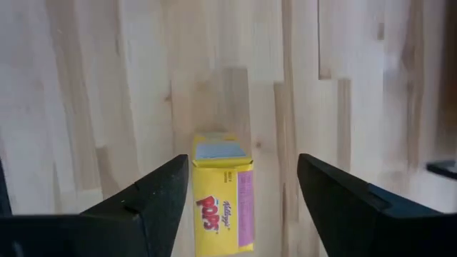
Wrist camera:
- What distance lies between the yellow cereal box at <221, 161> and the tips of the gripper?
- 50 millimetres
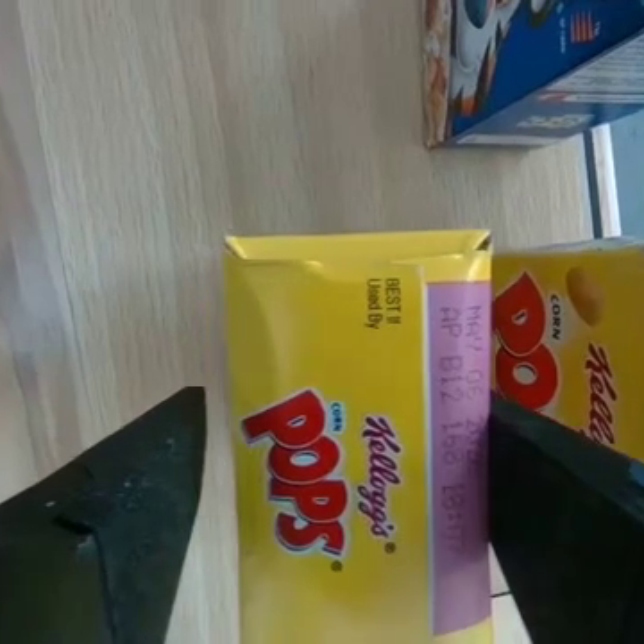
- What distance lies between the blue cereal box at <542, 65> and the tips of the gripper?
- 94 millimetres
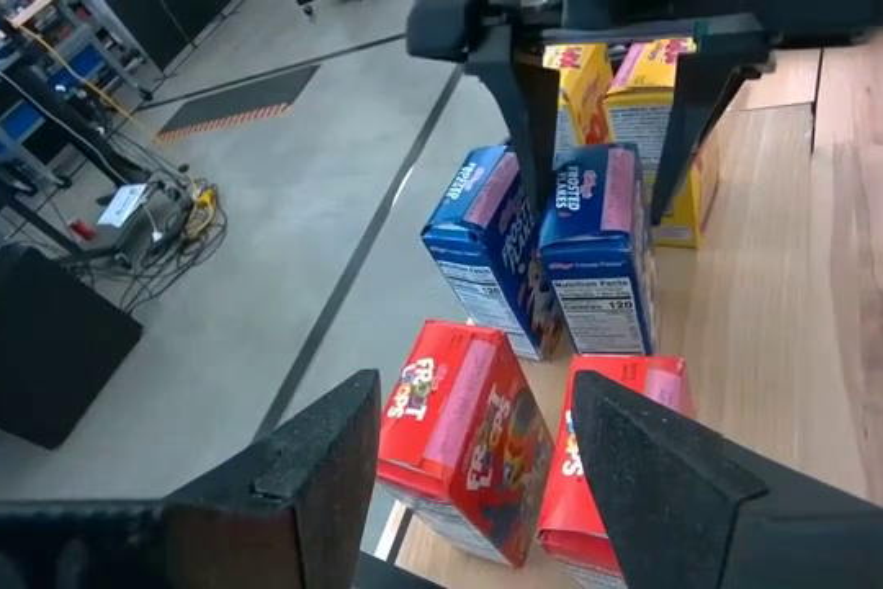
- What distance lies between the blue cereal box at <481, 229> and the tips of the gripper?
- 168 millimetres
